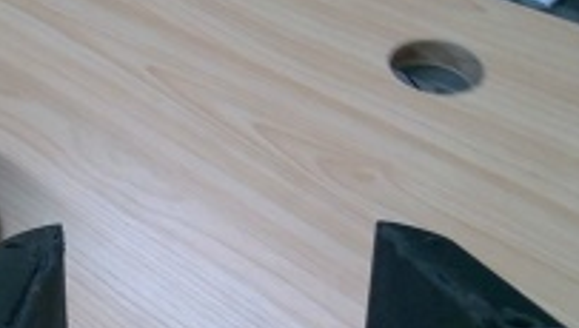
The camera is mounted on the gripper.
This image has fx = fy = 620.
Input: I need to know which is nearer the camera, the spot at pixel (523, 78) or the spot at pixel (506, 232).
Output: spot at pixel (506, 232)
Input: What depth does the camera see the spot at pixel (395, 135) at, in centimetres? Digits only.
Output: 32.5
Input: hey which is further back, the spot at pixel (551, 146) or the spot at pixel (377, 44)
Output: spot at pixel (377, 44)
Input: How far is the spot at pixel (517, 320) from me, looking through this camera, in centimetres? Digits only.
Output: 7.5
